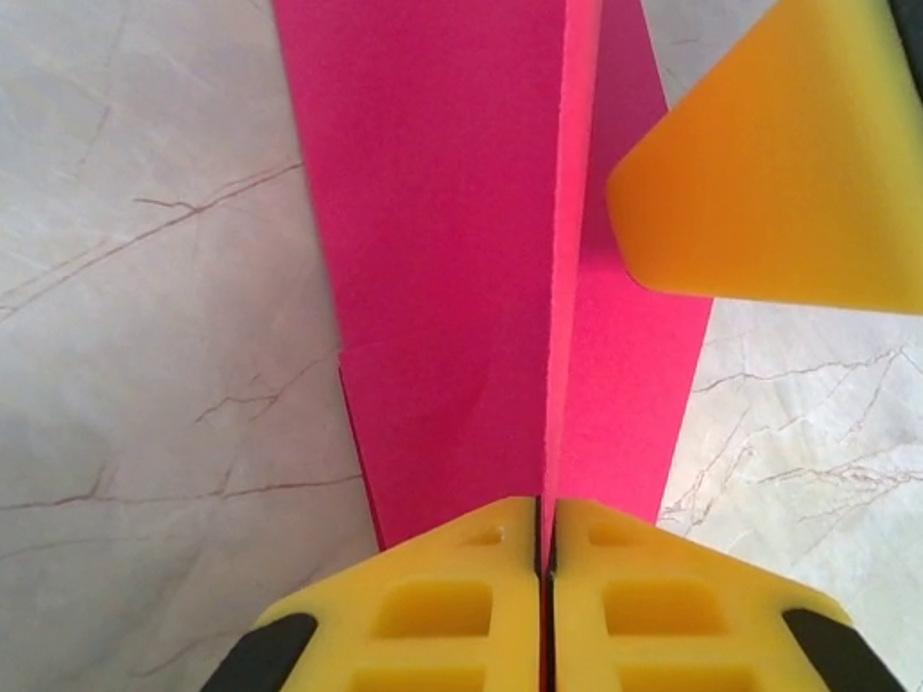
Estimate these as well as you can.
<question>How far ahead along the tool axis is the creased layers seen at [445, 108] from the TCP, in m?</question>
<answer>0.059 metres</answer>
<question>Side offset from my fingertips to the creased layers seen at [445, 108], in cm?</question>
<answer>1.8 centimetres to the left</answer>
